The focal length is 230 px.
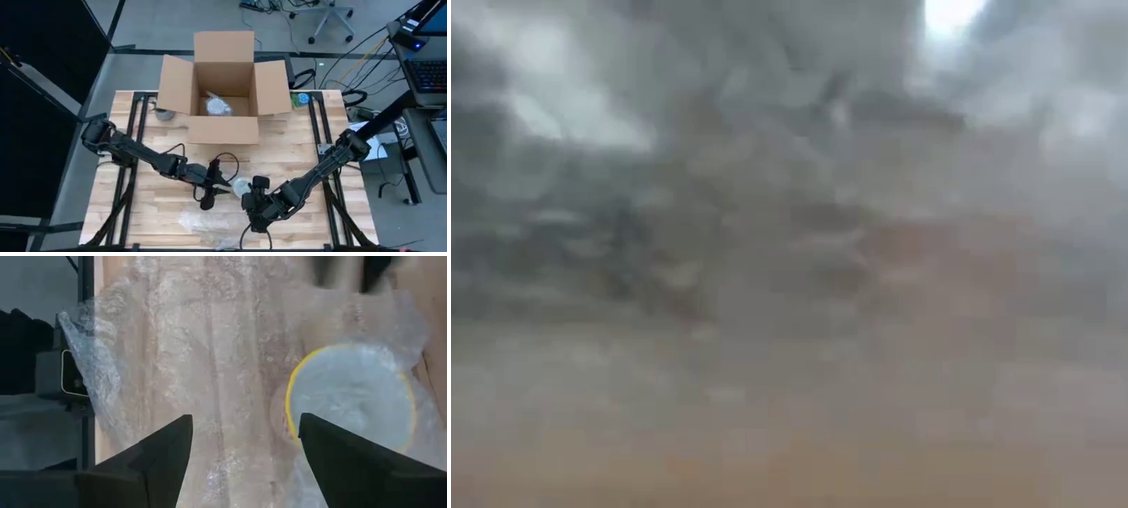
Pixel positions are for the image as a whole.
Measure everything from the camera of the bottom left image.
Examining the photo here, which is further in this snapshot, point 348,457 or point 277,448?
point 277,448

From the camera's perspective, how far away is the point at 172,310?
0.279 m

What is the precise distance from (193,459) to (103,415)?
0.116 meters

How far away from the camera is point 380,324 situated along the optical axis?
0.273 meters

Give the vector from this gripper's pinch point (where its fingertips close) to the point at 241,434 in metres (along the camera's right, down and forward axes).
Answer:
(0.009, 0.038, 0.145)

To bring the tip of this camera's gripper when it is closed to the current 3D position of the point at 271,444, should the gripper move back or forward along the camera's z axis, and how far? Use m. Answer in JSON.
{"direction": "forward", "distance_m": 0.142}

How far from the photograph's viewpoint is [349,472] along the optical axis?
0.232ft

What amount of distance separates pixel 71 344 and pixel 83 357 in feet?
0.061

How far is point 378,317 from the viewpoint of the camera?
27.4 centimetres

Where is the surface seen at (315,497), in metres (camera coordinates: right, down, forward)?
(0.097, 0.120, 0.239)

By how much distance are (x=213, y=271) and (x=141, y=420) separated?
0.666 feet

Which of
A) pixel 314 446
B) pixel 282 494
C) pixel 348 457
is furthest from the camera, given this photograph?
pixel 282 494

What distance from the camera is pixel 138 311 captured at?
280 mm

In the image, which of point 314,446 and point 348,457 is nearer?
point 348,457

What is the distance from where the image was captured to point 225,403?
26.2 cm

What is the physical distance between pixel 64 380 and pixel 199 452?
154 millimetres

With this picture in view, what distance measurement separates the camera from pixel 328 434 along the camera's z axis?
0.082 m

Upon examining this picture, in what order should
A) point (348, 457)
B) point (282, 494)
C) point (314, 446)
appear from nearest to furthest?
1. point (348, 457)
2. point (314, 446)
3. point (282, 494)

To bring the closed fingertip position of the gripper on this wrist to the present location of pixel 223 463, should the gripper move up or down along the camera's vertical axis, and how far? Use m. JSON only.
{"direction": "down", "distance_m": 0.069}

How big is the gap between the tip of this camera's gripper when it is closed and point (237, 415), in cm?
15.1

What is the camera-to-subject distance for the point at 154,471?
0.062 m

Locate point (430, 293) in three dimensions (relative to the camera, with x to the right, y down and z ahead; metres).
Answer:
(0.255, -0.111, 0.278)

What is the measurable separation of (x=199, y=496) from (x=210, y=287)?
0.800 feet

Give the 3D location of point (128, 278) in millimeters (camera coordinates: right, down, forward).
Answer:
(-121, -132, 286)

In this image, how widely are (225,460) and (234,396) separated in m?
0.071

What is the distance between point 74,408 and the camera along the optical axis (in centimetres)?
25.1

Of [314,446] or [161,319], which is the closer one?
[314,446]
